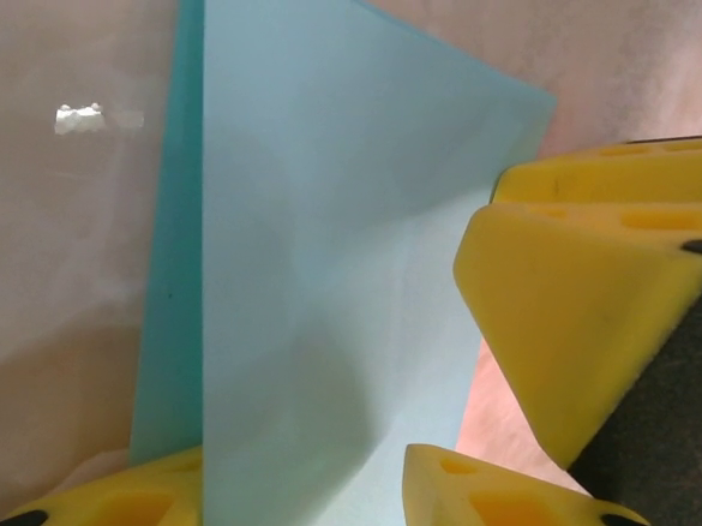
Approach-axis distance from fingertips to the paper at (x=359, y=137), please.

0.020 m

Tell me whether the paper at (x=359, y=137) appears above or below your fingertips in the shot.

above

